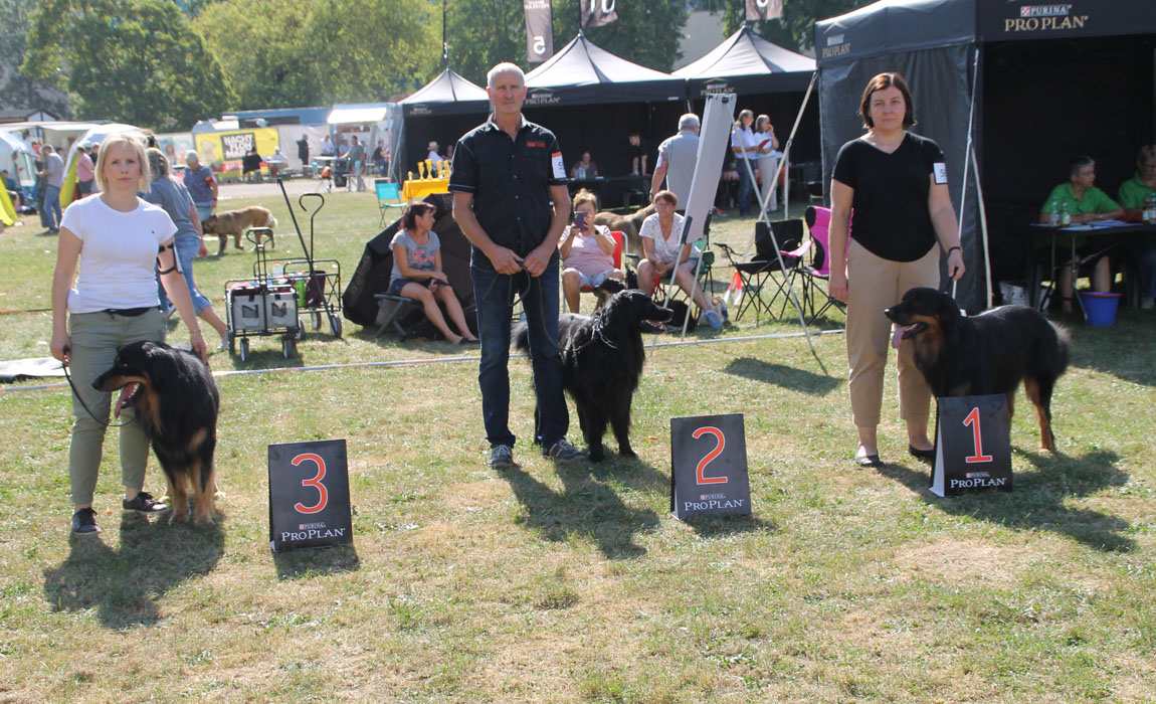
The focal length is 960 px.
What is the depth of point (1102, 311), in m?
7.55
